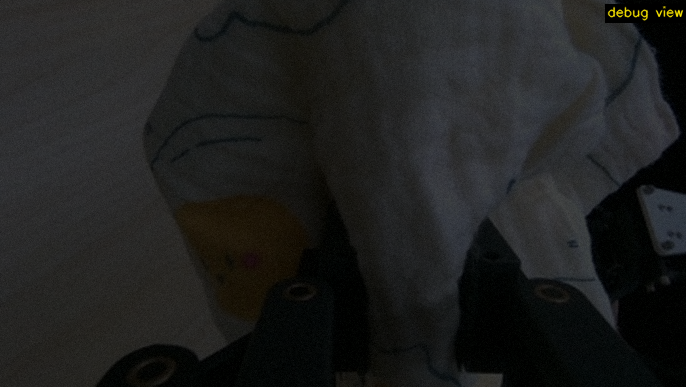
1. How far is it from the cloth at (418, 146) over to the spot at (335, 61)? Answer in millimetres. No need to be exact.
22
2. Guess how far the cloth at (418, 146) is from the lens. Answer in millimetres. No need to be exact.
71
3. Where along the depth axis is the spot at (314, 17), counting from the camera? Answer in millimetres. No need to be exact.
74
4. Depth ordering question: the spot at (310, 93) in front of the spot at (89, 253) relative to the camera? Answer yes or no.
Yes
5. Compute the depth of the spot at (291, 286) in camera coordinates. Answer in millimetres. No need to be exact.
73
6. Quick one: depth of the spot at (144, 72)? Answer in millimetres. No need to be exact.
248
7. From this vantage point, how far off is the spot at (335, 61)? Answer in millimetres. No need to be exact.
75
